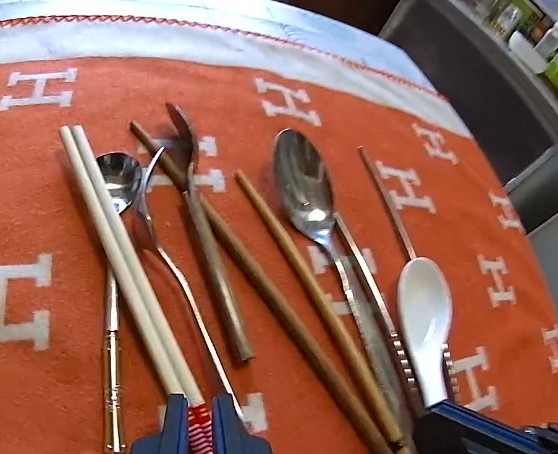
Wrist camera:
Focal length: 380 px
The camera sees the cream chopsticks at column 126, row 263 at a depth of 14.6 cm.
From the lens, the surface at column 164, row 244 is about 16.9 cm away.
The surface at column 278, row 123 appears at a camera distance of 25.8 cm.
